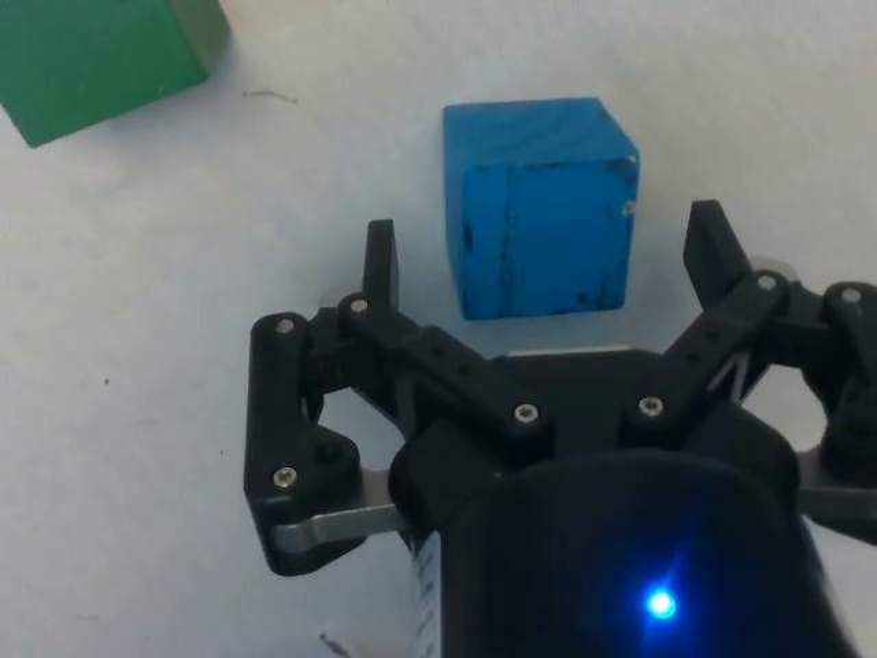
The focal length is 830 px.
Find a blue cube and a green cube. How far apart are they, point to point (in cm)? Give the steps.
Blue cube: at (540, 172), depth ≈ 22.1 cm
Green cube: at (84, 62), depth ≈ 19.7 cm
Offset in the image plane ≈ 11.2 cm
Depth offset = 22.1 − 19.7 = 2.4 cm
Straight-line distance = √(offset in the image plane² + depth offset²) = √(11.2² + 2.4²) = 11.5 cm
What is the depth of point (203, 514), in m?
0.349
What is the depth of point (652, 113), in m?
0.267
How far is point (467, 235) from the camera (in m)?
0.231
